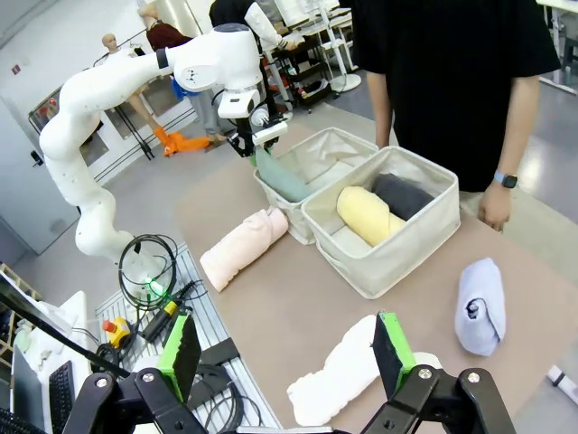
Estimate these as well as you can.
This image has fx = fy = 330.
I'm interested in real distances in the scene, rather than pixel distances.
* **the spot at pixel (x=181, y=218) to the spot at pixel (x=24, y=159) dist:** 364.5 centimetres.
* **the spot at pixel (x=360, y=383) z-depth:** 48.1 centimetres.
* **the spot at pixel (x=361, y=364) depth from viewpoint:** 48.9 centimetres.
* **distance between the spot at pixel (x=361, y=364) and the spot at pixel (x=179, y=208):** 87.6 centimetres.
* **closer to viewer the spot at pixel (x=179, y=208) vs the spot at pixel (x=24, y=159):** The spot at pixel (x=179, y=208).
